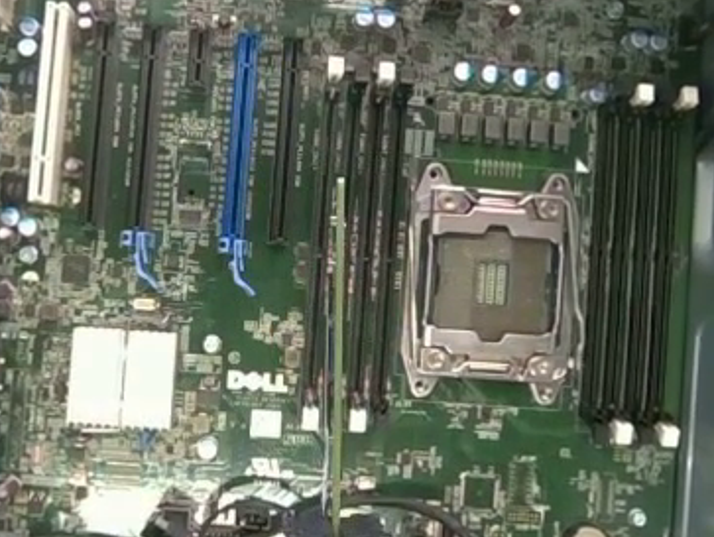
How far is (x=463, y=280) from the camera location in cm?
34.8

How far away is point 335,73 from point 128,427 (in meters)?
0.177

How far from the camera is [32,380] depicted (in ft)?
1.072

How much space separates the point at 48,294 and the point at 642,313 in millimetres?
264

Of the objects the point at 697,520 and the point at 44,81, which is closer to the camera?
the point at 44,81

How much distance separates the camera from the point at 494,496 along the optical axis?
0.353m

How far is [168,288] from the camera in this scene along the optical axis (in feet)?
1.098

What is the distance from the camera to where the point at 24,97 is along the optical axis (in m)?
0.326

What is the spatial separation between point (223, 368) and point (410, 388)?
8.3 cm

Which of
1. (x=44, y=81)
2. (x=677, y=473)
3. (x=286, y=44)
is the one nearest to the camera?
(x=44, y=81)

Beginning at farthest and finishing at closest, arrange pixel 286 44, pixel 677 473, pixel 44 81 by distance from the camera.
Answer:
pixel 677 473 → pixel 286 44 → pixel 44 81

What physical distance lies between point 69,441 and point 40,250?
3.31 inches

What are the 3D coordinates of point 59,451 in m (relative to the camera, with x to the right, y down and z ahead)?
(-0.129, 0.080, 0.328)

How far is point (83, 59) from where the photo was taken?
330mm

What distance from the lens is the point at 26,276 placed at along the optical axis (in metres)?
0.326

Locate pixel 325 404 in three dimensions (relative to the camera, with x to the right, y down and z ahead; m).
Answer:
(-0.014, 0.059, 0.339)

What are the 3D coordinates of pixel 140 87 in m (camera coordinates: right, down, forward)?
(-0.095, -0.079, 0.332)

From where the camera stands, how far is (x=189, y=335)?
1.101 ft

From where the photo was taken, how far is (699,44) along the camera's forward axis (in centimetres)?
36.5

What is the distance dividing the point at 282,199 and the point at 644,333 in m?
0.173

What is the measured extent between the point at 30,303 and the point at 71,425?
56 millimetres

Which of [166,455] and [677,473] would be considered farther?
[677,473]
